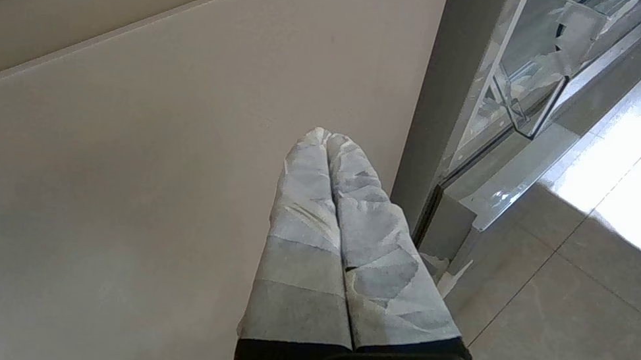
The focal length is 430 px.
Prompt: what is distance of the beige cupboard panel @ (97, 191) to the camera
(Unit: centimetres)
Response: 17.0 cm

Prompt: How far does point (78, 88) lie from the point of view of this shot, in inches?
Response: 5.5 in

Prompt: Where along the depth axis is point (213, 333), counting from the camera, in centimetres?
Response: 32.6 cm

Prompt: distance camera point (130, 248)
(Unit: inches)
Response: 8.0 in

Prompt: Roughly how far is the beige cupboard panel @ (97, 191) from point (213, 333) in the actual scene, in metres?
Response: 0.191 m

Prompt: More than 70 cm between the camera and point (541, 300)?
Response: yes

